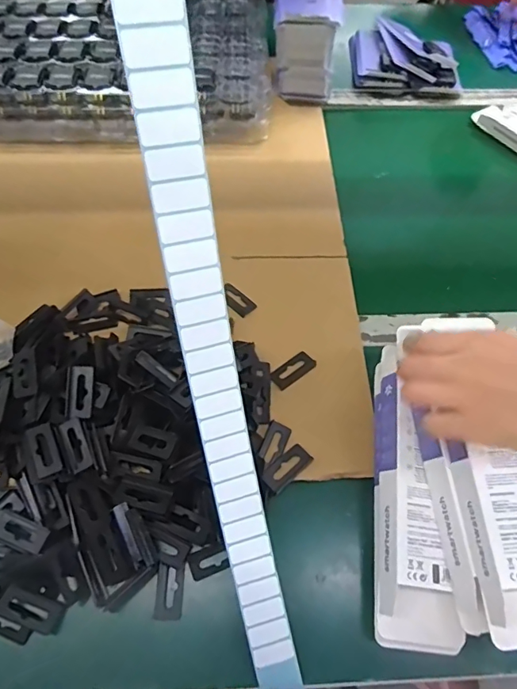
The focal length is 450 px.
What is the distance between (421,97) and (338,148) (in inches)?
5.97

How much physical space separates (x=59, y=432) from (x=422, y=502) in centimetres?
31.5

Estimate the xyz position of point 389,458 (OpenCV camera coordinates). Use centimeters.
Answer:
(11.2, 9.7, 38.6)

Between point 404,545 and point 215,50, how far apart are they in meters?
0.708

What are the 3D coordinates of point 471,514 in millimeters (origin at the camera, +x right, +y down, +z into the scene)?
(153, 122, 325)

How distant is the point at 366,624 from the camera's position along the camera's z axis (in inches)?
14.74

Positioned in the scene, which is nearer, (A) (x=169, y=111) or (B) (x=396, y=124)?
(A) (x=169, y=111)

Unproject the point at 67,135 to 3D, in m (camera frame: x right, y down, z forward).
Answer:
(-0.276, -0.302, 0.653)

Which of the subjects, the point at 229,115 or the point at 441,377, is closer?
the point at 441,377

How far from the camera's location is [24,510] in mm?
398

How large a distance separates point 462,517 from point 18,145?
732mm

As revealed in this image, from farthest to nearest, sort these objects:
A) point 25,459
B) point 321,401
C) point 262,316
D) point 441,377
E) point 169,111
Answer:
point 262,316
point 321,401
point 25,459
point 441,377
point 169,111

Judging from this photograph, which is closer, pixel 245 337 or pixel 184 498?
pixel 184 498

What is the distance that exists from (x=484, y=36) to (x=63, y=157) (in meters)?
0.772

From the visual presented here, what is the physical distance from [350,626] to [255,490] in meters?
0.157

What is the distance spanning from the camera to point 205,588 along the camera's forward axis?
496mm

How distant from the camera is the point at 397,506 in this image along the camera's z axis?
1.192ft

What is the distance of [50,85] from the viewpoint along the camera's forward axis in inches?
23.36

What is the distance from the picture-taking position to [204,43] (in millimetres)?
687

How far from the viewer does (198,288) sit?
0.272 m

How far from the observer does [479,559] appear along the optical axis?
316 mm

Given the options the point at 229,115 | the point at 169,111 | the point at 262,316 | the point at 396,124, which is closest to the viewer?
the point at 169,111

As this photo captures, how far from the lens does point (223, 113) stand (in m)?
0.647
